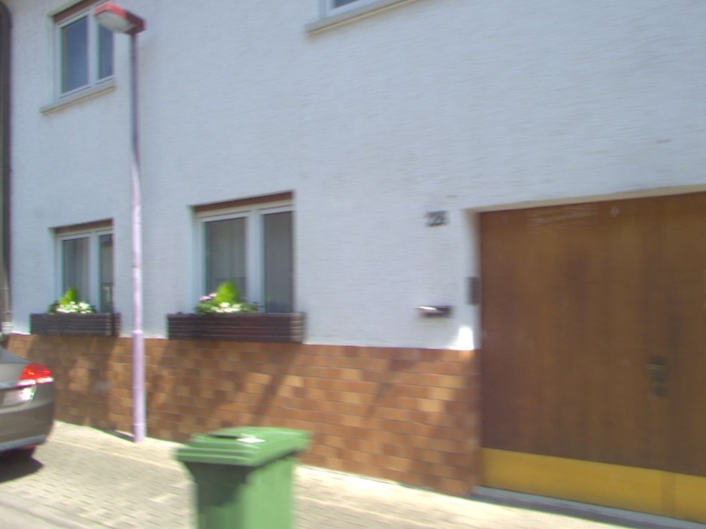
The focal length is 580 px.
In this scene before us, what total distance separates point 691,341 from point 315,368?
10.2 feet

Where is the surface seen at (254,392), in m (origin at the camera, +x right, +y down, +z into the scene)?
(-0.96, 1.22, 5.78)

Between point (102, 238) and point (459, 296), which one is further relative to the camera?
point (102, 238)

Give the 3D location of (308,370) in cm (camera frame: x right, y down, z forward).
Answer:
(-40, 95, 540)

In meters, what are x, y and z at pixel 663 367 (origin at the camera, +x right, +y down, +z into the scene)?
(2.15, 0.68, 3.84)

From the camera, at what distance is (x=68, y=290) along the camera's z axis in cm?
842

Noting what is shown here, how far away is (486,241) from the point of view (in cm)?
472

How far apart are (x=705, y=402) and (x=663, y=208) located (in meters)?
1.31

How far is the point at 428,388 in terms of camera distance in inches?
182

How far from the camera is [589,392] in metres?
4.15

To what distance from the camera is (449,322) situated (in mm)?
4579

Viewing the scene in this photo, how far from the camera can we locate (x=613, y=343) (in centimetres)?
408

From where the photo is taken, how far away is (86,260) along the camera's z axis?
8.44 metres

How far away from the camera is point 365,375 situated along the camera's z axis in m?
5.01

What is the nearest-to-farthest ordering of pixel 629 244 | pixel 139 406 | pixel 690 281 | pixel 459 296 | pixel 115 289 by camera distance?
pixel 690 281 → pixel 629 244 → pixel 459 296 → pixel 139 406 → pixel 115 289

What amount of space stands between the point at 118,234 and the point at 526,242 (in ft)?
16.5

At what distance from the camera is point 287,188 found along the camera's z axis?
18.8 feet

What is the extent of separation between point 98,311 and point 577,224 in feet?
19.8

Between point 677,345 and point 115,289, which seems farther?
point 115,289

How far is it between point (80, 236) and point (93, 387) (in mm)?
1986

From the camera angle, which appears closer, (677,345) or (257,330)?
(677,345)

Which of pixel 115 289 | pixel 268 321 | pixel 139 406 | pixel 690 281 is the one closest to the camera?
pixel 690 281

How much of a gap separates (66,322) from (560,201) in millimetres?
6256
